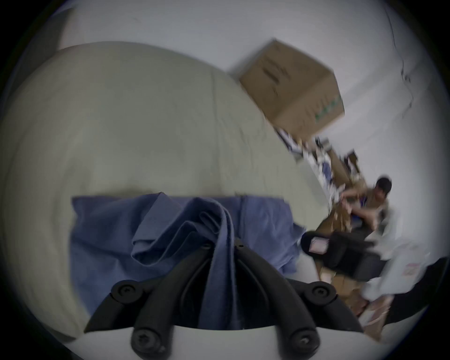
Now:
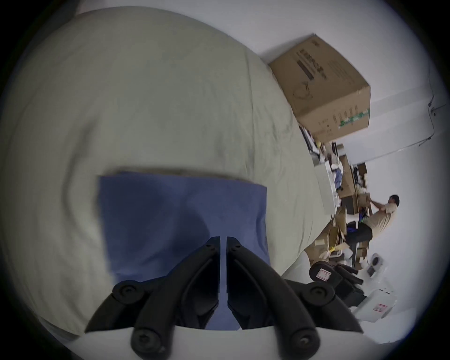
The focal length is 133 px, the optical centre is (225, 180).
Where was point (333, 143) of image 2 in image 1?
[317, 139]
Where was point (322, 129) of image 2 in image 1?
[299, 126]
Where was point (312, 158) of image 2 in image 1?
[293, 156]
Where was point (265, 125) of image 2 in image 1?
[232, 132]
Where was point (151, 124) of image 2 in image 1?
[121, 144]
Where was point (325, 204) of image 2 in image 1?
[317, 197]
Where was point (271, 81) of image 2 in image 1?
[239, 92]
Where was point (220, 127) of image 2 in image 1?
[181, 139]
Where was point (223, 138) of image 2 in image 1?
[185, 148]
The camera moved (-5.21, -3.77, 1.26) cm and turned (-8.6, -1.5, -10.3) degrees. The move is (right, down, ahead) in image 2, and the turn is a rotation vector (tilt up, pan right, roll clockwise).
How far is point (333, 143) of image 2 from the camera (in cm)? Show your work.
Same point in image 1: (317, 139)
Lens distortion: too large to triangulate
Estimated depth ≈ 118.3 cm
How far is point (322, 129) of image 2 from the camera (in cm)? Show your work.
Same point in image 1: (299, 126)
Lens distortion: too large to triangulate
Estimated depth ≈ 69.1 cm
